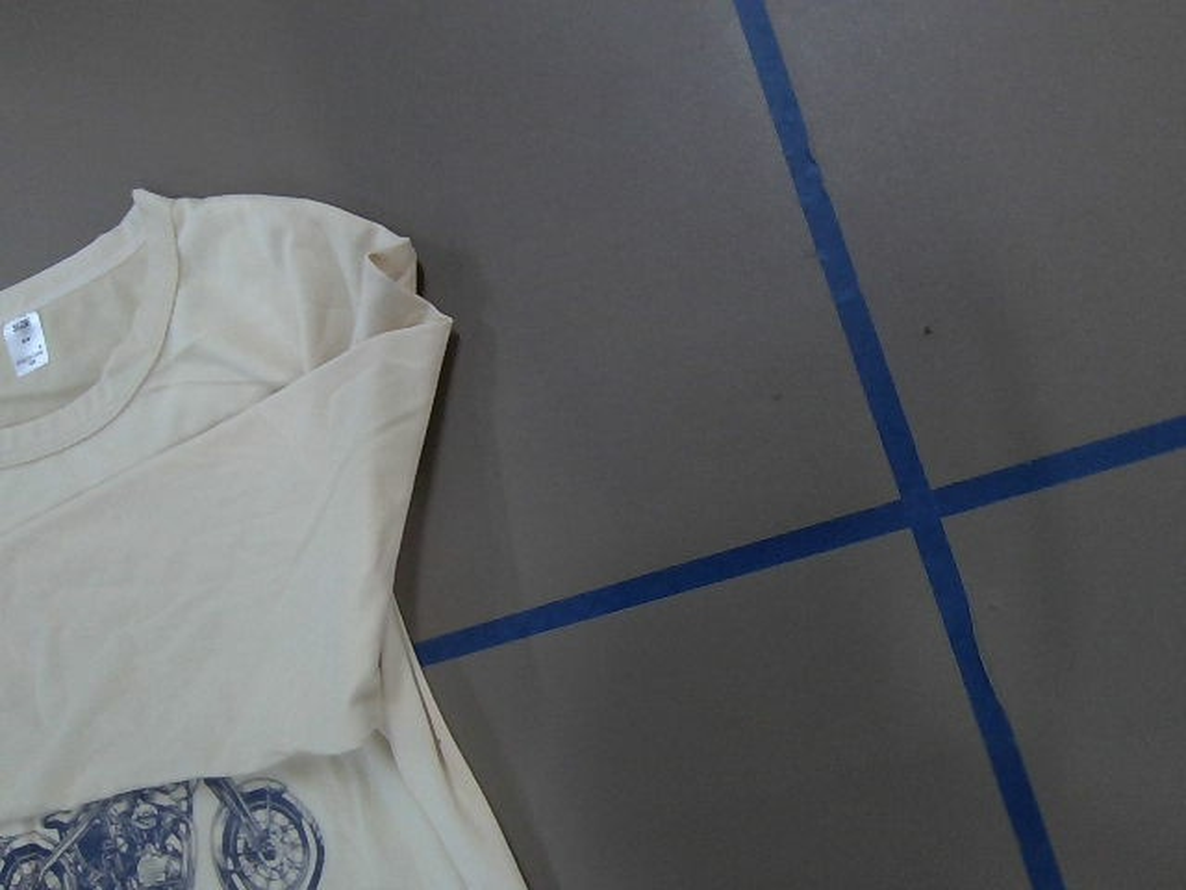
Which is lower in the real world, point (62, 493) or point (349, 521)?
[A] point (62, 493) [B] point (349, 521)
A
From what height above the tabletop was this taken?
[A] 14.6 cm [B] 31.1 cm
B
